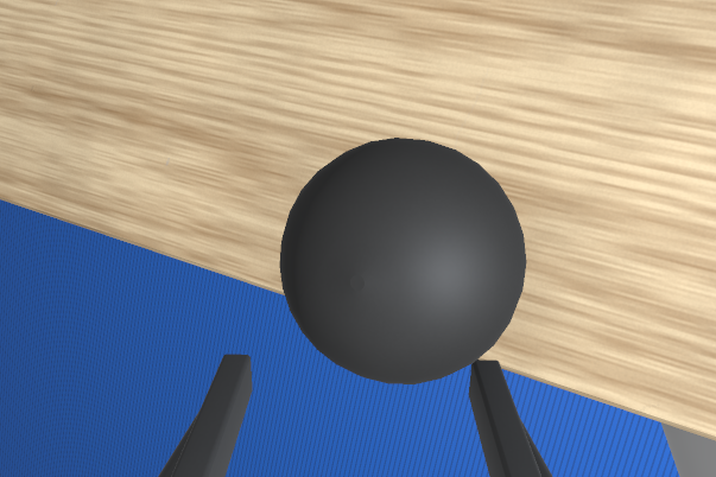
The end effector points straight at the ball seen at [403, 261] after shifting 0.010 m right and 0.043 m up.
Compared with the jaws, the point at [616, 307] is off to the right.
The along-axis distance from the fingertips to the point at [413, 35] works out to 0.062 m.
